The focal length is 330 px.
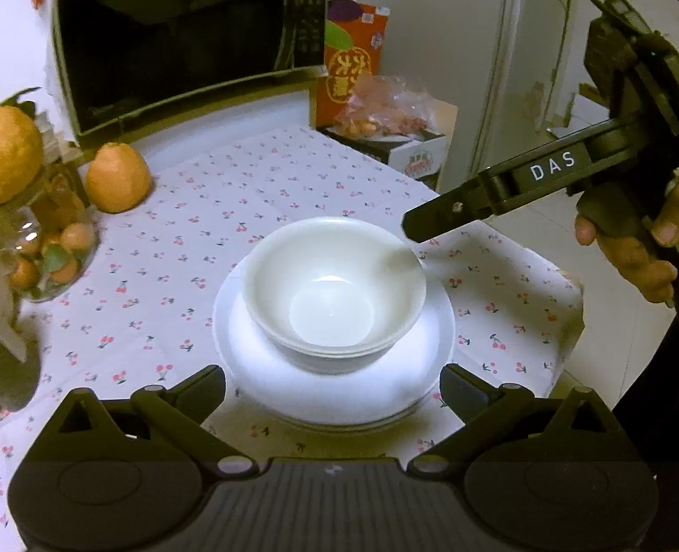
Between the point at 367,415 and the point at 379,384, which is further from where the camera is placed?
the point at 379,384

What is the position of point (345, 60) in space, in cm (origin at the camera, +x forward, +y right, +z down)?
(71.3, 1.9, -54.5)

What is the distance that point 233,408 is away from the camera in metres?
0.22

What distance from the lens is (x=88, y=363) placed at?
0.23 metres

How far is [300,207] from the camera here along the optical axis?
0.40 m

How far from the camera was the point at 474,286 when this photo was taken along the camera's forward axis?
319 mm

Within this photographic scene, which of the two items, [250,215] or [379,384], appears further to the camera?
[250,215]

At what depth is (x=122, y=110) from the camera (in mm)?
343

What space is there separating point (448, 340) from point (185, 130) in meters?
0.51

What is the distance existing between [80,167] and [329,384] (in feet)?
1.58

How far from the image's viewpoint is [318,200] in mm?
412

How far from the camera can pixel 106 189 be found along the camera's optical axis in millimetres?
345

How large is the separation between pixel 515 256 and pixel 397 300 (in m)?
0.22

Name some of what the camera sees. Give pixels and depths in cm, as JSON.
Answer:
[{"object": "microwave", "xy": [179, 53], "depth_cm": 34.9}]

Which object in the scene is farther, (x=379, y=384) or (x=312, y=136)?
(x=312, y=136)

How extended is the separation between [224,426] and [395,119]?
762 millimetres

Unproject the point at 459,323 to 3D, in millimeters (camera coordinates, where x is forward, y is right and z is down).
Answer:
(285, 109, 42)

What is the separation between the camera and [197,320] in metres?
0.27
